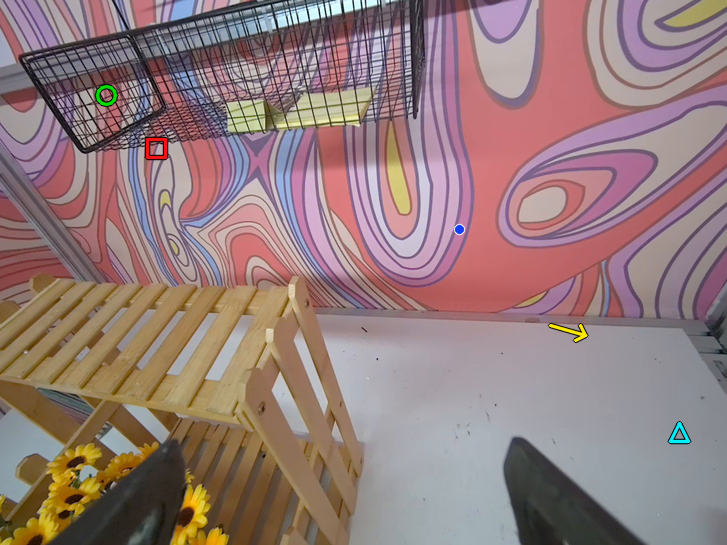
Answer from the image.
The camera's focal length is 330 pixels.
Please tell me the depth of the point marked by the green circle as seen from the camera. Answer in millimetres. roughly 505 millimeters
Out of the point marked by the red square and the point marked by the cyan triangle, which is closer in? the point marked by the cyan triangle
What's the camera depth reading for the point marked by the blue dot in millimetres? roughly 538 millimeters
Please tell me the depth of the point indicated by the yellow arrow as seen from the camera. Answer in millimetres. roughly 527 millimeters
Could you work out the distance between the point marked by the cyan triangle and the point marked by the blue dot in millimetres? roughly 349 millimeters
